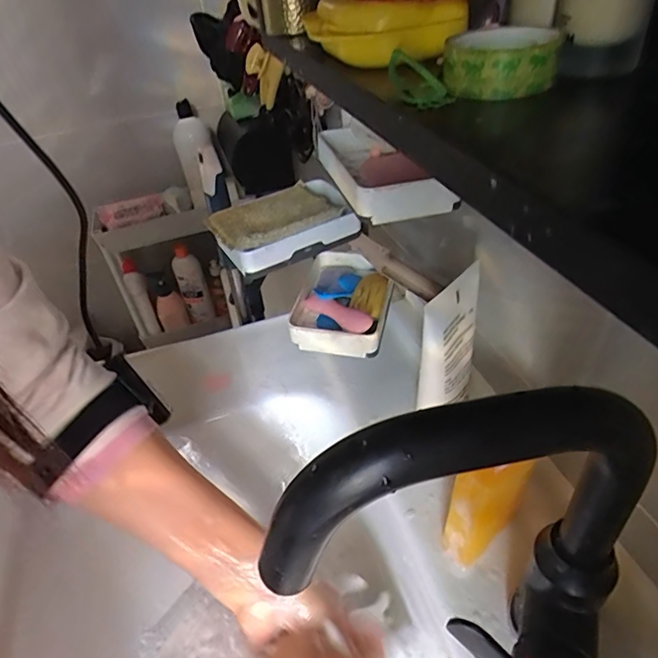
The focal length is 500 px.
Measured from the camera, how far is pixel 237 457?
20.30 inches

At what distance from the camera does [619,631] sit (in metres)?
0.311

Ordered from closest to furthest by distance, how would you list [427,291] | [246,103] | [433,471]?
[433,471] → [427,291] → [246,103]

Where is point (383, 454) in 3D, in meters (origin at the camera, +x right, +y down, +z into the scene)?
(0.018, 0.040, 0.161)

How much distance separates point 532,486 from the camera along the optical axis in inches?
14.85

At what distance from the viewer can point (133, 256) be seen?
1183 millimetres

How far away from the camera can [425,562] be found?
1.214ft

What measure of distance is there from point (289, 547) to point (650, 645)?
0.851 feet

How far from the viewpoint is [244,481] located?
20.22 inches

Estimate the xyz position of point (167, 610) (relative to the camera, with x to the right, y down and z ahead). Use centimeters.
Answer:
(-14.9, 26.0, 46.0)

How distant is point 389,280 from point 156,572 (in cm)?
36.4

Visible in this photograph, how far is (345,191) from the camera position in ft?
1.269

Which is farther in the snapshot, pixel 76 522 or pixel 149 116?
pixel 149 116

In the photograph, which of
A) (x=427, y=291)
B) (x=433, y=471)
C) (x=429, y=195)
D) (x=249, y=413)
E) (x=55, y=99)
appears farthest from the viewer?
(x=55, y=99)

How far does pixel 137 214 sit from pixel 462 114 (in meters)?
1.006

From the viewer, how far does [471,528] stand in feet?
1.065

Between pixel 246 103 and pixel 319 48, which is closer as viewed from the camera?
pixel 319 48

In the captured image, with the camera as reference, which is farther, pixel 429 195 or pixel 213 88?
pixel 213 88

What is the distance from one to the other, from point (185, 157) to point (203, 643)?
911 mm

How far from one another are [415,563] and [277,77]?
0.650 metres

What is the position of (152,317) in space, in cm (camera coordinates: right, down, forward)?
(-43.4, -2.9, 122.2)

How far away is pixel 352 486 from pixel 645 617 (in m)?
0.258

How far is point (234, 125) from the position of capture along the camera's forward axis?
1032 millimetres
